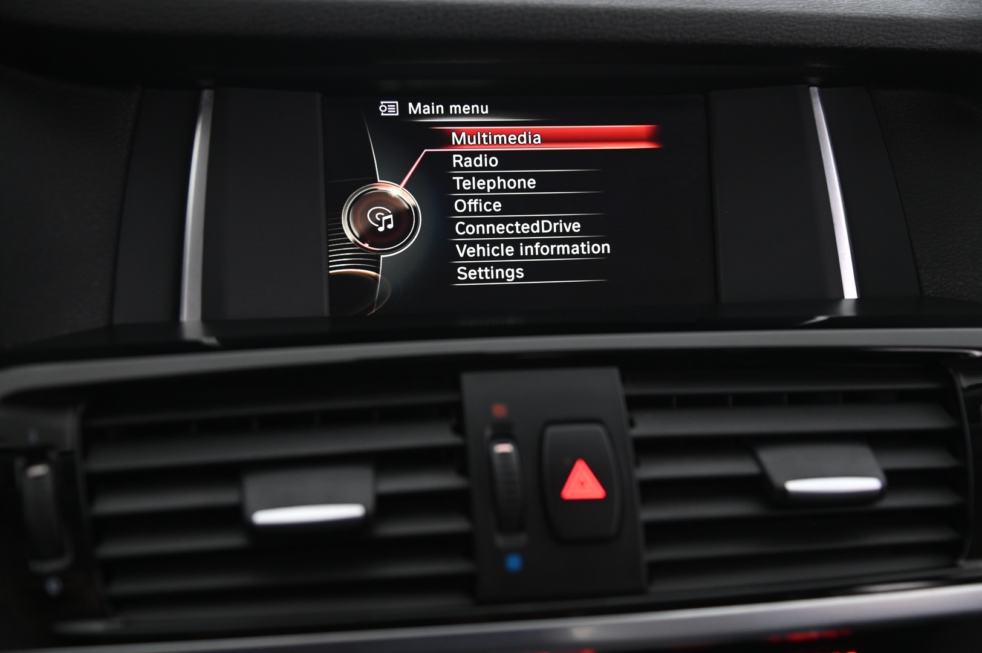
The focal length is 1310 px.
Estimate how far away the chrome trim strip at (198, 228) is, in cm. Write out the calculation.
Endpoints: (202, 91), (189, 338)
Actual size ≈ 8.7 cm
Size in the image = sqrt((202 - 189)^2 + (338 - 91)^2) = 247 px
Depth = focal length * actual size / size in the image = 1310 * 8.7 / 247 = 46.1 cm
